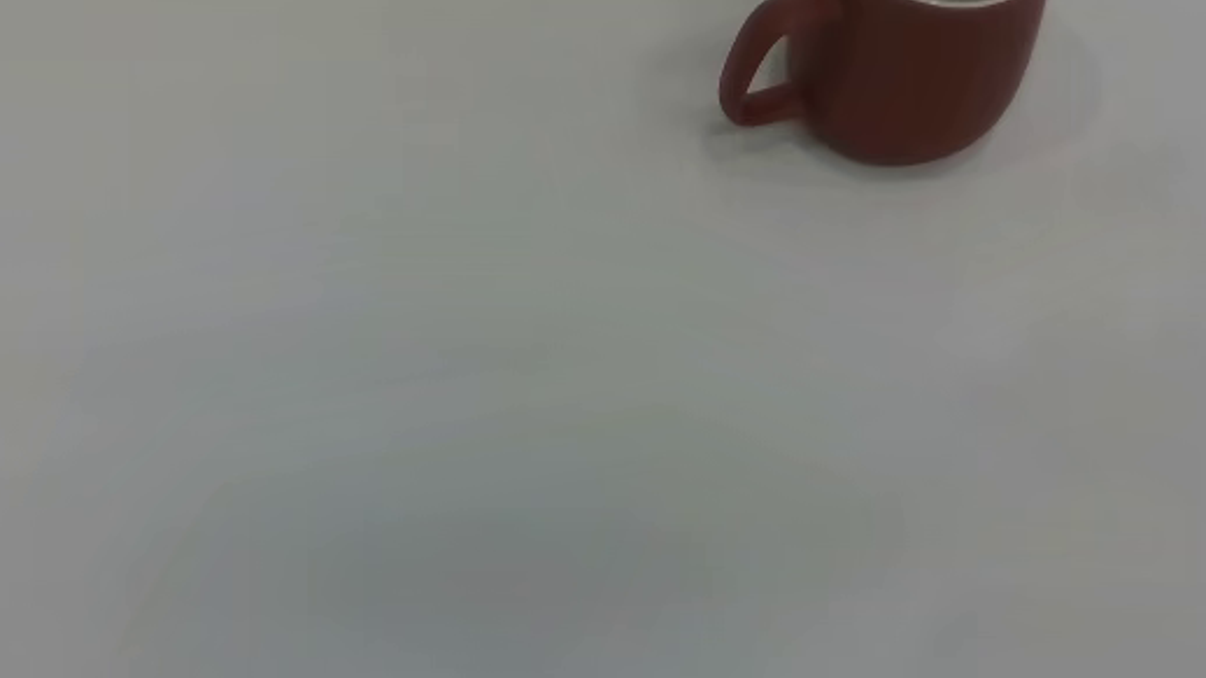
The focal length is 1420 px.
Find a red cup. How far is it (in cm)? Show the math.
Pixel: (909, 33)
Endpoints: (736, 39), (1037, 39)
Size in the image = 1037 − 736 = 301 px
Physical size ≈ 11.2 cm
Depth = focal length × physical size / size in the image = 1420 × 11.2 / 301 = 52.8 cm
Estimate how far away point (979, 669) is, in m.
0.495
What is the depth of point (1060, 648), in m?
0.498
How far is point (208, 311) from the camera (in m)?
0.555
